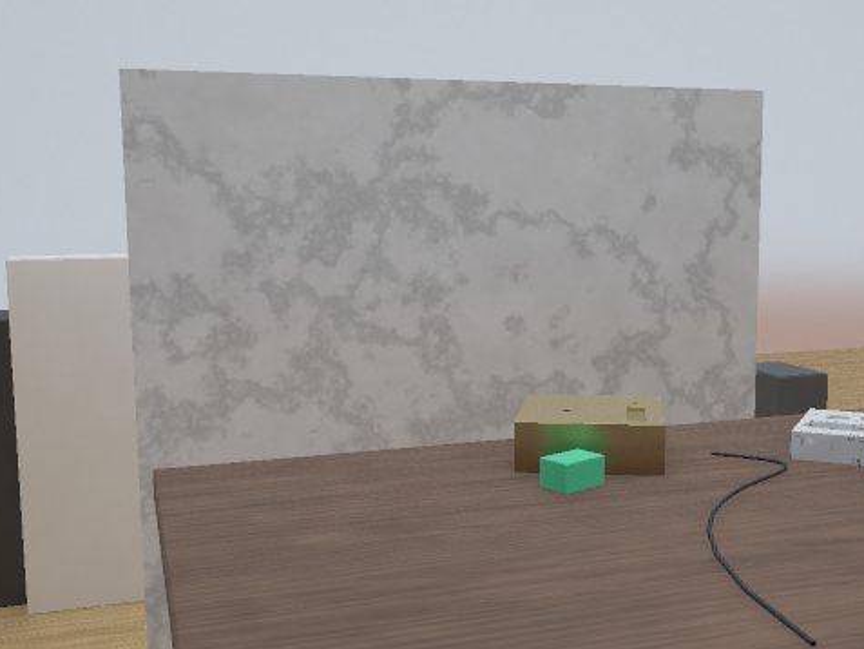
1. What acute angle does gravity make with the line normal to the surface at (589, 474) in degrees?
90
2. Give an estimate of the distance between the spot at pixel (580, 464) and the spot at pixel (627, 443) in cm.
7.0
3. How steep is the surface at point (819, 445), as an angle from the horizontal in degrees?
90
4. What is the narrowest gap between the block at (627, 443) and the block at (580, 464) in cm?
1.4
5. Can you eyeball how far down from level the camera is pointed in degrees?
7
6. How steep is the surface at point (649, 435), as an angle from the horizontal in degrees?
90
